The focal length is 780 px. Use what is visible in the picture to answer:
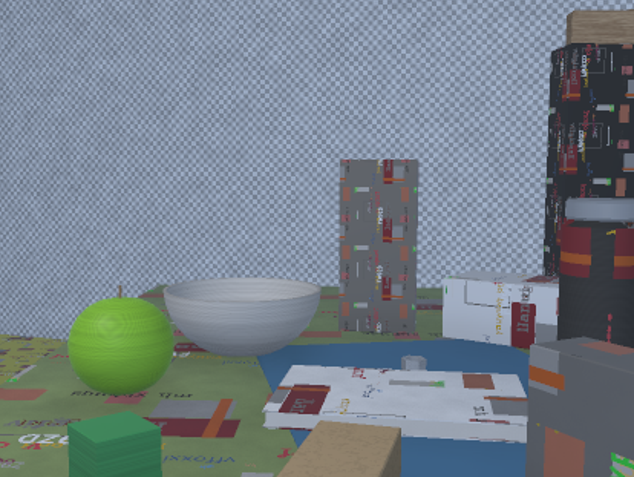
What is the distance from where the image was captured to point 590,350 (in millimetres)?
389

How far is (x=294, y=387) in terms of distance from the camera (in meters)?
0.588

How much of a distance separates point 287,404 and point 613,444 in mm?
245

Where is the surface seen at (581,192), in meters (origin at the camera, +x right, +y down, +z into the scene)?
(0.279, -0.048, 0.832)

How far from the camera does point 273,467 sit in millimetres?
466

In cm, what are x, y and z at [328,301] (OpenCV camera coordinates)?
(1.5, 8.5, 104.3)

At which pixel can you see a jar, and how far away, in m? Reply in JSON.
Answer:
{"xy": [604, 270], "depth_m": 0.577}

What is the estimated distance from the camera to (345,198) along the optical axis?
33.14 inches

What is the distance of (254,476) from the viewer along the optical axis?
452 mm

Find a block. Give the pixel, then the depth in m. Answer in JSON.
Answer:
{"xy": [115, 459], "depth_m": 0.406}

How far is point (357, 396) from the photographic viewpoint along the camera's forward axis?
0.566 m

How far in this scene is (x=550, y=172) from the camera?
2.862 ft

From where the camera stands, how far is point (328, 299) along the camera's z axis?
1.055m
